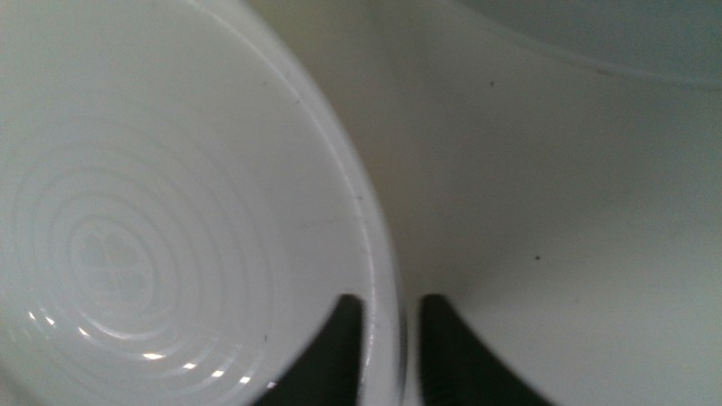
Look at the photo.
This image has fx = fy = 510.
Who's closer to the camera, the spot at pixel (359, 49) or the spot at pixel (240, 301)?
[A] the spot at pixel (240, 301)
[B] the spot at pixel (359, 49)
B

Judging by depth only, is the spot at pixel (128, 153) nearer to the viewer than the spot at pixel (690, 60)?
[A] Yes
[B] No
B

Please give distance of the spot at pixel (359, 49) from the spot at pixel (240, 301).
[A] 7.8 cm
[B] 5.5 cm
A

